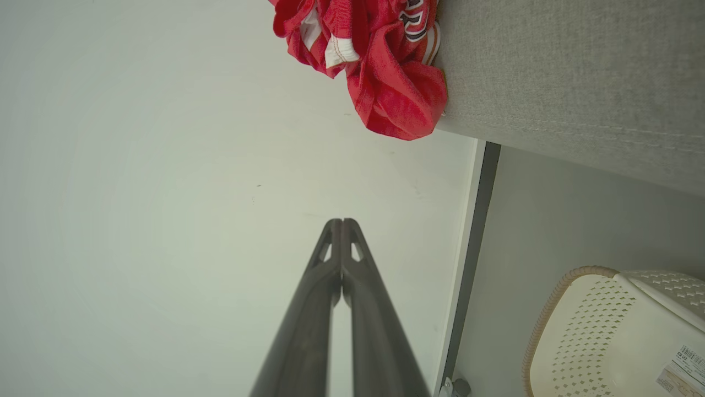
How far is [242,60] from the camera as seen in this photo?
1.782 ft

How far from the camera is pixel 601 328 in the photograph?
1.384 ft

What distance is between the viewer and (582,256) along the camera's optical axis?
1.624 ft

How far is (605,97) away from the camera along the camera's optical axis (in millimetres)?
125

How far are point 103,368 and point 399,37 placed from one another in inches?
46.91

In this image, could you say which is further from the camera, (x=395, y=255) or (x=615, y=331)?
(x=395, y=255)

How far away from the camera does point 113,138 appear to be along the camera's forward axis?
57.1cm

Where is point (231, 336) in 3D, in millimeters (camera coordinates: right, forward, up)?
(-361, 828, -360)

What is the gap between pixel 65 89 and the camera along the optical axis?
52.2 centimetres

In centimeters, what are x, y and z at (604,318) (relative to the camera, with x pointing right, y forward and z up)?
(41.0, 41.0, -15.9)

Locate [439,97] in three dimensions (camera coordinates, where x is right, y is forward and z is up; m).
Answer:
(0.091, 0.265, 0.120)

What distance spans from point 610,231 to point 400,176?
420 millimetres

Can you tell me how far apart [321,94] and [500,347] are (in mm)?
809

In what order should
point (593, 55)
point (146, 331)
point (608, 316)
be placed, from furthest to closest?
point (146, 331) → point (608, 316) → point (593, 55)

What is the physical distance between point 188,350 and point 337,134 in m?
0.795

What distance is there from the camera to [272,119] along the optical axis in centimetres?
59.5

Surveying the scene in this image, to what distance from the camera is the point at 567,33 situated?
12.8 cm

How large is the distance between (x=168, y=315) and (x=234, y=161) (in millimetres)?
506

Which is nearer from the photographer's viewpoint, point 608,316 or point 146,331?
point 608,316

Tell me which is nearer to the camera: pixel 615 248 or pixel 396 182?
pixel 615 248

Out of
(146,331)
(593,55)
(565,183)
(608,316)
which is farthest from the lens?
(146,331)

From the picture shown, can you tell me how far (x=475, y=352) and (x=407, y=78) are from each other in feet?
2.990

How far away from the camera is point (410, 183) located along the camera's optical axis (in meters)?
0.694
